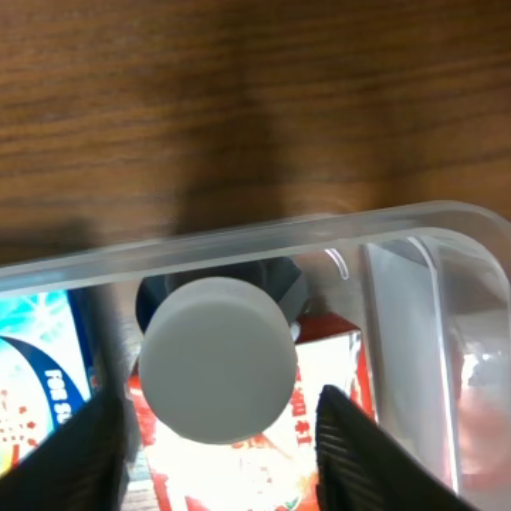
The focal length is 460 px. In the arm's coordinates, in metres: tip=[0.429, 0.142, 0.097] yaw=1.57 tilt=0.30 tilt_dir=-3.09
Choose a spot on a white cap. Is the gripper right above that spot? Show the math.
White cap: at (219, 355)
Where the gripper would land: (219, 422)
Gap right in the image: about 0.000 m
Gap up in the image: about 0.017 m
Image right, in the arm's axes = (cos(yaw), sin(yaw)) = (cos(1.57), sin(1.57)) = (0.001, 1.000)
Image up, in the arm's axes = (-sin(yaw), cos(yaw)) = (-1.000, 0.001)
Move = gap right * image right + gap up * image up = 0.000 * (0.001, 1.000) + 0.017 * (-1.000, 0.001) = (-0.017, 0.000) m
Target = tip + move = (0.429, 0.142) + (-0.017, 0.000) = (0.412, 0.142) m
Length of the move = sqrt((-0.017)^2 + 0.000^2) = 0.017 m
Lined up (within 0.02 m)? 0.017 < 0.02, so yes
